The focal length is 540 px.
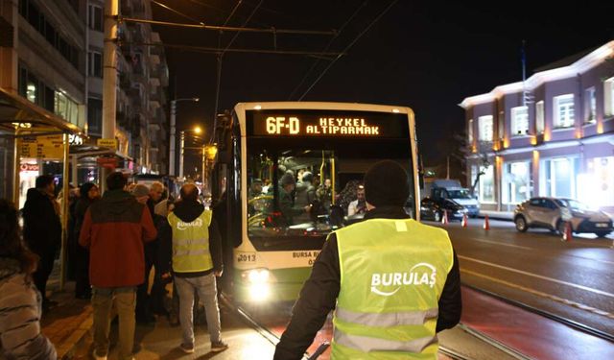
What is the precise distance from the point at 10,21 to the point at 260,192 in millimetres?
13767

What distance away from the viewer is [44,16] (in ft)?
70.4

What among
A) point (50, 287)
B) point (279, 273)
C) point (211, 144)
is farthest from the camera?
point (211, 144)

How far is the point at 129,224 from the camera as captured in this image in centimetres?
533

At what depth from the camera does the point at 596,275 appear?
11875 mm

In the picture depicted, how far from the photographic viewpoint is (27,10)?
62.6 ft

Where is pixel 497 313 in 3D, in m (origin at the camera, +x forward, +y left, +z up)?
(8.02, -2.80, -1.96)

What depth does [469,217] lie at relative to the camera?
3425cm

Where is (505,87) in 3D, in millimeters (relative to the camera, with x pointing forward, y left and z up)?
(38688, -14070, 6541)

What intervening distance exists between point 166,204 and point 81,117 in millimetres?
22763

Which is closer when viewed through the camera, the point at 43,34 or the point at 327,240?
the point at 327,240

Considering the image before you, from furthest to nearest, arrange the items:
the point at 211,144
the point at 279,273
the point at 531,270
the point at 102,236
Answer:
the point at 211,144 > the point at 531,270 > the point at 279,273 > the point at 102,236

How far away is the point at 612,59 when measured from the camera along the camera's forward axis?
987 inches

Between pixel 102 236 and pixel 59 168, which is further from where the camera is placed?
pixel 59 168

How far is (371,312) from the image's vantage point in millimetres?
2246

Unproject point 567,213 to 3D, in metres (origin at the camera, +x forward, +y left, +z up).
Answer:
(20.80, -9.94, -1.28)

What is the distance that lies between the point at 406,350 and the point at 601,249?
17.3 meters

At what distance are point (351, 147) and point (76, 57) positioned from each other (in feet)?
78.7

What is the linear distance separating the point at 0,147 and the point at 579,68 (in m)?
30.1

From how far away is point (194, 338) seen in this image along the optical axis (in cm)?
656

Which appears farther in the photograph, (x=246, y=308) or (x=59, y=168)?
(x=59, y=168)

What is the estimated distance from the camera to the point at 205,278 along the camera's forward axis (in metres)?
6.03

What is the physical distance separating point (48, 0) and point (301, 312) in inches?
903
